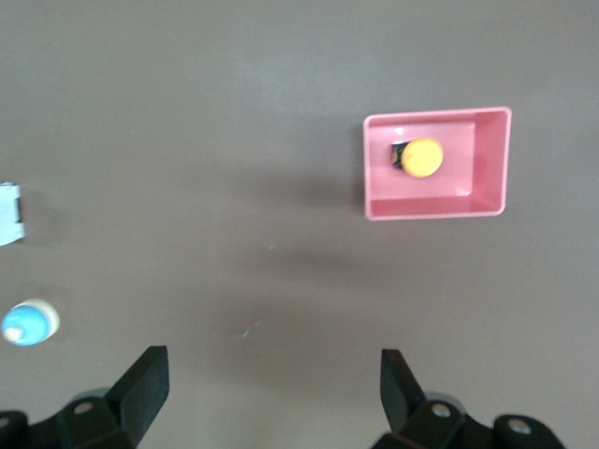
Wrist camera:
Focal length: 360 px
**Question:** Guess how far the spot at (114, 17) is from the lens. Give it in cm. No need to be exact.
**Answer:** 43 centimeters

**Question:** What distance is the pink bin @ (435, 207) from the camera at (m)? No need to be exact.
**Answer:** 0.41 meters

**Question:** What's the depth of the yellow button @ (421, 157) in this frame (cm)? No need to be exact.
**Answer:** 36 centimeters

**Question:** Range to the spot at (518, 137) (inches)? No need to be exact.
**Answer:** 17 inches

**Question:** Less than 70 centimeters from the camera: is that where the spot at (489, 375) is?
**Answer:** yes

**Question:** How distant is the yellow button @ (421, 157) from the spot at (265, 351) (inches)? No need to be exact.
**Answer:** 13 inches

